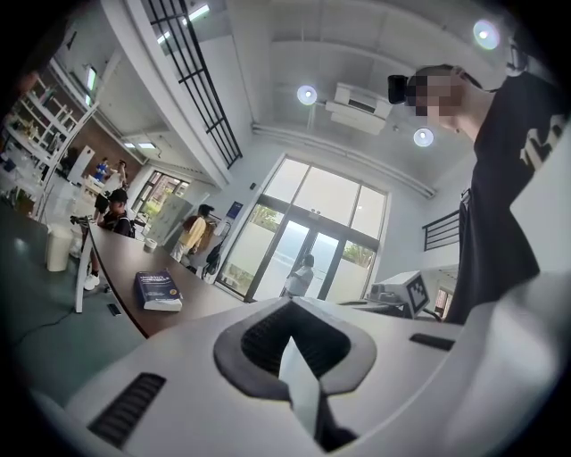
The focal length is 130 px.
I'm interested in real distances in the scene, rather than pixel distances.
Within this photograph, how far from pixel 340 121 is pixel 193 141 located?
371.2 cm

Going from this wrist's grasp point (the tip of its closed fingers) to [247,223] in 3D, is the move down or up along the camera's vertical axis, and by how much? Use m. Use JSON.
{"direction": "up", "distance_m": 0.253}

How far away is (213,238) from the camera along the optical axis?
116.93 inches

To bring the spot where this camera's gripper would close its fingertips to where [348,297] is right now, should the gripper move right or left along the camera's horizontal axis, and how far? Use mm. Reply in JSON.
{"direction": "right", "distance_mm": 1426}

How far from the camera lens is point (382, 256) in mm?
2828

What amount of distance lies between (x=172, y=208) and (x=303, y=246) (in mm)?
3604

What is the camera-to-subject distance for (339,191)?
145.72 inches

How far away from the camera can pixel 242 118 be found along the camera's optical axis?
10.529ft

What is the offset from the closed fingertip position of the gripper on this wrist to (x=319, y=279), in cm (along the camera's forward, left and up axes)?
(292.2, -73.5, -109.3)

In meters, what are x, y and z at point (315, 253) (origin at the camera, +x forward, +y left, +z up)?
(3.217, -0.660, -0.556)

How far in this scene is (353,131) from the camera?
3.245 metres

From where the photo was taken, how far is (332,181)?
380.6 centimetres

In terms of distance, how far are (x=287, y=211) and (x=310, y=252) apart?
1211 millimetres

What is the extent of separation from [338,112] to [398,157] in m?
2.278

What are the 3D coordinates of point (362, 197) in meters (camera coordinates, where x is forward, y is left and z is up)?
(3.616, -2.181, 0.980)

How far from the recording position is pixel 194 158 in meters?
2.386

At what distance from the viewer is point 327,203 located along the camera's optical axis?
3.601 meters

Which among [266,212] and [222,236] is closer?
[222,236]

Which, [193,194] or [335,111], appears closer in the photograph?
[335,111]

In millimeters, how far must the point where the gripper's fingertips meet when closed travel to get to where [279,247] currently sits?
3206

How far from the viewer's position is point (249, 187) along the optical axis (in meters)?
3.511

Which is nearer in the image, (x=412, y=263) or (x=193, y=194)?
(x=412, y=263)

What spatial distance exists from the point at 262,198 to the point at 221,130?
6.939ft

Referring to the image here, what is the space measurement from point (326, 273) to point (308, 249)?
2.397ft

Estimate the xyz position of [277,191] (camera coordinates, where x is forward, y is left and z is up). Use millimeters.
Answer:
(3760, 292, 1132)
